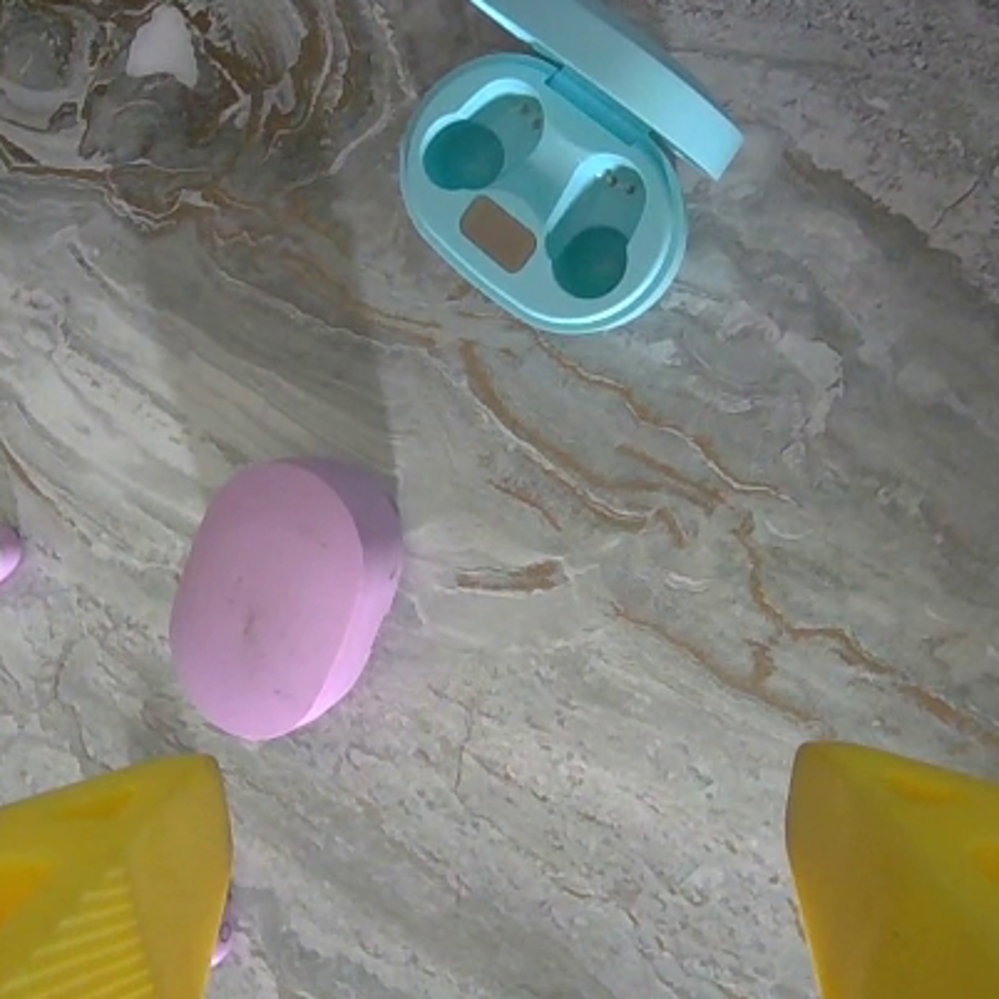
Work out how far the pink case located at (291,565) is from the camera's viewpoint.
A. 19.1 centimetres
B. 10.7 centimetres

A.

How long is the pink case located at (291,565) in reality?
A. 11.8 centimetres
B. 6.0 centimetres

B.

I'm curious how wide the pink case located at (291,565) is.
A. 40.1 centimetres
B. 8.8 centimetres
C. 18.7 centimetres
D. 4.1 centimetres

D.

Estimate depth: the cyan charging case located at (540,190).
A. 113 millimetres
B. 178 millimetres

B.

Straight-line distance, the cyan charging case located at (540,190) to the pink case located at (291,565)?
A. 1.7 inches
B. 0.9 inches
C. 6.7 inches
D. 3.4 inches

D.

